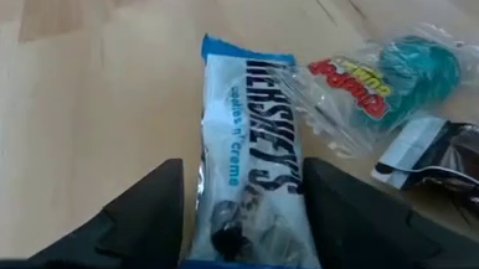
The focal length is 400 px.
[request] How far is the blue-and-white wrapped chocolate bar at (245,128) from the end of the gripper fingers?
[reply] Estimated at 1.4 cm.
